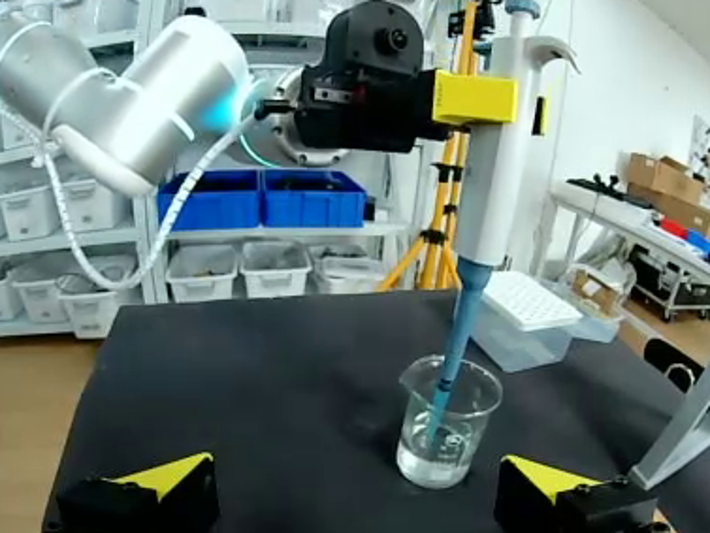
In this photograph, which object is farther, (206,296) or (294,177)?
(294,177)

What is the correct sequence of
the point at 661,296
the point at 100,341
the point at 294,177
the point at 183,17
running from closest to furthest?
the point at 183,17, the point at 100,341, the point at 294,177, the point at 661,296

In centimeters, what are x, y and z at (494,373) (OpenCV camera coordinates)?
(15.2, 11.4, 40.3)

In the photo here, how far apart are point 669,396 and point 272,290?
1.523 metres

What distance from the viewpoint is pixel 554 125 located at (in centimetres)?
240.9

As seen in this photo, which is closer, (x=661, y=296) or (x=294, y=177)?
(x=294, y=177)

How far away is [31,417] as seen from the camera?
1072 millimetres

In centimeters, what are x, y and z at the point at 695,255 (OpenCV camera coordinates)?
(153.1, -11.8, 130.6)

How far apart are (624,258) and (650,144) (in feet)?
3.740

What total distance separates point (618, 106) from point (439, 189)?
218.5 centimetres

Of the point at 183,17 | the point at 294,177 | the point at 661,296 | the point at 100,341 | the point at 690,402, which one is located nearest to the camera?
the point at 690,402

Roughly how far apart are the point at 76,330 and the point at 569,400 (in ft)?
5.949

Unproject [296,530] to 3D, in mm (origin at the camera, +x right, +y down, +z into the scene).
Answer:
(-39, 169, 215)

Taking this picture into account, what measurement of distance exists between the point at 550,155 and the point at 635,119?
1075 millimetres

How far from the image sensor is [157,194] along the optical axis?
1430 mm

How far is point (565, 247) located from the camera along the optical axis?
280.9 cm

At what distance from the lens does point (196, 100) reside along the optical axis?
0.310m

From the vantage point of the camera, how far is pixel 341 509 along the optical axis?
236mm

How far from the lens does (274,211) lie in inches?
60.36

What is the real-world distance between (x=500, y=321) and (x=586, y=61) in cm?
288.9

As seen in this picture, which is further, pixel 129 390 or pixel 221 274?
pixel 221 274

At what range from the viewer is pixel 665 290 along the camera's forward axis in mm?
2441

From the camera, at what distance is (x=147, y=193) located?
325 millimetres
